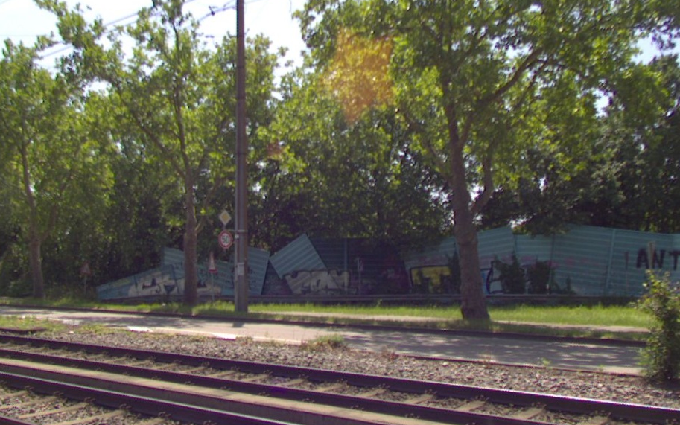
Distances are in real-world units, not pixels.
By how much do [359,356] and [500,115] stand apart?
11696 mm

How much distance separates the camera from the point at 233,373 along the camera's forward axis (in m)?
11.0

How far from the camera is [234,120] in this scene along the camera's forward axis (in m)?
28.9

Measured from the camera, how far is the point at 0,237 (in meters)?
64.4

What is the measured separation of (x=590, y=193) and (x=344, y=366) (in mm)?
37009

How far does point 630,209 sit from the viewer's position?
4602 centimetres

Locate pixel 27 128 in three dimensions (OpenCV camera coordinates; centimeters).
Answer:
(-1354, -356, 3121)

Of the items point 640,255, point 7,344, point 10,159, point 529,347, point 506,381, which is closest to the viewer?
point 506,381

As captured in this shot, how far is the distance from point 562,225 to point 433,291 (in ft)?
26.5

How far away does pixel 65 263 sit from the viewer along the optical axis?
5236 cm

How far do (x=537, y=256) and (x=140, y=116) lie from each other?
2573cm

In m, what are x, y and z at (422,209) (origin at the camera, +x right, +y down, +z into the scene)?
(4.54, -0.12, 42.60)

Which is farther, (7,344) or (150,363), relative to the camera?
(7,344)

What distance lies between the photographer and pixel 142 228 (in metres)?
50.6

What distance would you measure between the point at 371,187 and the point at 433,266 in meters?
5.99

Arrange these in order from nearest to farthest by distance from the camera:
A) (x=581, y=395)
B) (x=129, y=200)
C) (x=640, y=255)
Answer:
1. (x=581, y=395)
2. (x=640, y=255)
3. (x=129, y=200)

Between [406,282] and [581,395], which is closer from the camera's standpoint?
[581,395]

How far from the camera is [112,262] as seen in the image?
53.3m

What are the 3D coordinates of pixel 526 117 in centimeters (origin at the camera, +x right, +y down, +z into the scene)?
(580, -288, 2428)

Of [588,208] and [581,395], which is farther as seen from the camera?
[588,208]

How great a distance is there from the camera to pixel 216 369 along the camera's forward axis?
444 inches

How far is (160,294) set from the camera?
159 ft

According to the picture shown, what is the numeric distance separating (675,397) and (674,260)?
120 feet
